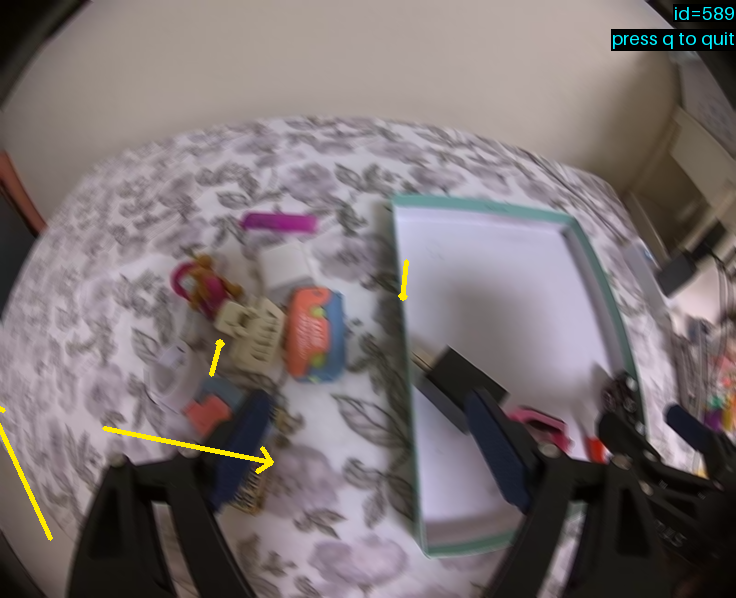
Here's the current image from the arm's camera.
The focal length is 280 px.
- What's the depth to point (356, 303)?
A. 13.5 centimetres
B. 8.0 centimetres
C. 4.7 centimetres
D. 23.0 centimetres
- D
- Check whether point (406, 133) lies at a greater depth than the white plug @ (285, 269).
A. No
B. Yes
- B
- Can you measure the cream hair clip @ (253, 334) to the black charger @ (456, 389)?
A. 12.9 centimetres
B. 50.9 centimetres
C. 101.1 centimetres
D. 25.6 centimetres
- A
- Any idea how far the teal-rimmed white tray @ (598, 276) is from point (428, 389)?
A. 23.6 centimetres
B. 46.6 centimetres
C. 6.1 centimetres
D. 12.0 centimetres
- A
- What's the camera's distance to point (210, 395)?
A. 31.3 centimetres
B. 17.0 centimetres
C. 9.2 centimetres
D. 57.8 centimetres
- B
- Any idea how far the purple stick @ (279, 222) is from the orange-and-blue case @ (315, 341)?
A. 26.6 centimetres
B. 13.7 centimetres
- B
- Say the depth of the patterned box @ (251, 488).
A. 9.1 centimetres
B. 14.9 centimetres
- B
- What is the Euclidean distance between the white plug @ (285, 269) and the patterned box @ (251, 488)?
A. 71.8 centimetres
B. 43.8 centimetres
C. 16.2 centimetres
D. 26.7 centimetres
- C
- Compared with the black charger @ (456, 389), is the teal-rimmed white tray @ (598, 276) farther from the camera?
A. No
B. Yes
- B
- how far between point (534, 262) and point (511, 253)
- 2.8 centimetres
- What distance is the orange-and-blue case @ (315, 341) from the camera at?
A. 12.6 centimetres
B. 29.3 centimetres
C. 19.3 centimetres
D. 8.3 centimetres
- C
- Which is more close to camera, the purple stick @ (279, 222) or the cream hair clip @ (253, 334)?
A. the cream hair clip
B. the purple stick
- A
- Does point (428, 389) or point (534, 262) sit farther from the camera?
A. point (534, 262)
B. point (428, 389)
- A
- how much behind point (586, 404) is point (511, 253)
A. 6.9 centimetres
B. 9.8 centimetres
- A
